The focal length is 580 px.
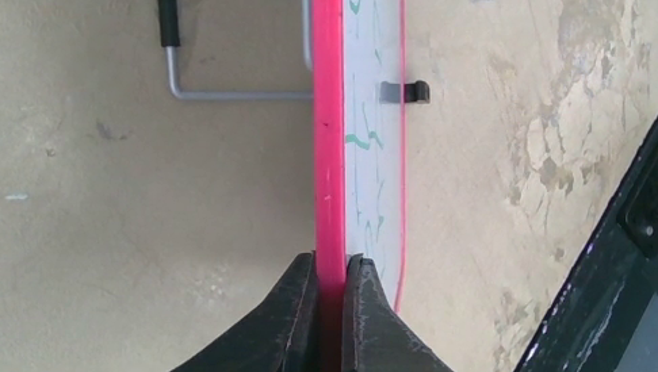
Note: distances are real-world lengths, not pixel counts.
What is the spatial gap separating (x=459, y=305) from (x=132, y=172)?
26.8 cm

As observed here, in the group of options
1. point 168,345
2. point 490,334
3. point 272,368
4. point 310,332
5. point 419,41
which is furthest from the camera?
point 490,334

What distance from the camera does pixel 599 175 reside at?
0.537 metres

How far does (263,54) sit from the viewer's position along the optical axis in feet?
1.185

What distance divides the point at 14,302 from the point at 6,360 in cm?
2.9

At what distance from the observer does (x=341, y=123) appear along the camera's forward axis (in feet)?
0.401

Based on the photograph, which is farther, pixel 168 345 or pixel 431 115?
pixel 431 115

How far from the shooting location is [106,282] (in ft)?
1.064

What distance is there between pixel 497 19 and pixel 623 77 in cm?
17.9

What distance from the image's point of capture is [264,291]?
37.1 centimetres

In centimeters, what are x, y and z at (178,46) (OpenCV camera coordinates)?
(-8.4, -7.9, 33.2)

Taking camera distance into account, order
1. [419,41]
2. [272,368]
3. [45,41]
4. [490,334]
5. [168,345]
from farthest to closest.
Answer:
[490,334] > [419,41] > [168,345] > [45,41] > [272,368]

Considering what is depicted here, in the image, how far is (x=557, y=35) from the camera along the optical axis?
49.7 centimetres

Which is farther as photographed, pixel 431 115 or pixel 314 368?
pixel 431 115

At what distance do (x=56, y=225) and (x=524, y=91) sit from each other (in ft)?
1.198

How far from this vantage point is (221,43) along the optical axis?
34.8cm

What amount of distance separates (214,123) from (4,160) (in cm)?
10.9

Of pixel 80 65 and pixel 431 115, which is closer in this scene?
pixel 80 65

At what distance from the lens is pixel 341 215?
125 millimetres

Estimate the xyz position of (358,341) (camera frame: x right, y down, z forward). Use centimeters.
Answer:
(0.5, 2.4, 9.0)

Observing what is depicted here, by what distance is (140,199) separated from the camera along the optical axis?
1.083ft

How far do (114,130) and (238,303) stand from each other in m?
0.126

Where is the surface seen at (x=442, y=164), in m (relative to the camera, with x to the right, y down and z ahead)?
(0.087, -0.017, 0.439)
